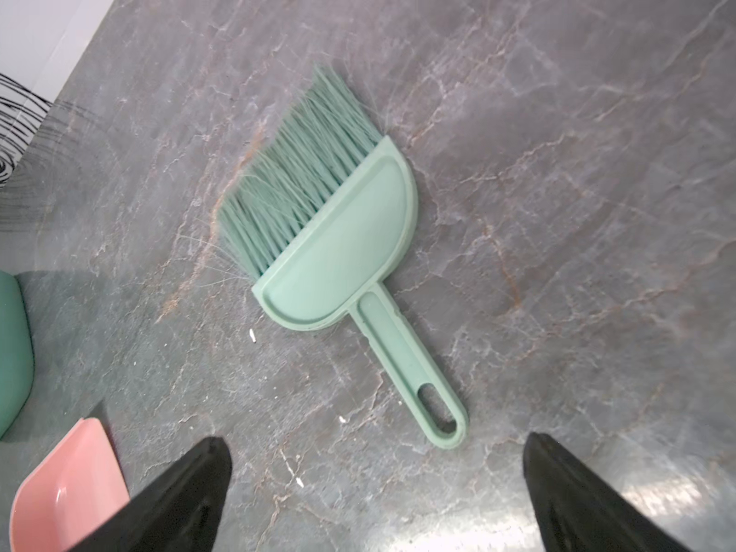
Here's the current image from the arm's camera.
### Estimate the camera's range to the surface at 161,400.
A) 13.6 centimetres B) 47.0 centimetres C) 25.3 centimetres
C

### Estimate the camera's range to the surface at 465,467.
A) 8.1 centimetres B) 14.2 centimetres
B

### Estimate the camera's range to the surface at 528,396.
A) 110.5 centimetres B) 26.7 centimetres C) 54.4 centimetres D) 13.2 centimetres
D

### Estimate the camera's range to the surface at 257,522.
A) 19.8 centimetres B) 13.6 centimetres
A

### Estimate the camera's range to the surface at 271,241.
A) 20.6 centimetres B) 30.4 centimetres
A

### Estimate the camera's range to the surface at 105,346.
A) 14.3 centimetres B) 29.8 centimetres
B

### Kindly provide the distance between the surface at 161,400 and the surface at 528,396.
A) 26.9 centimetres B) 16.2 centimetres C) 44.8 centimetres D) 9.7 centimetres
A

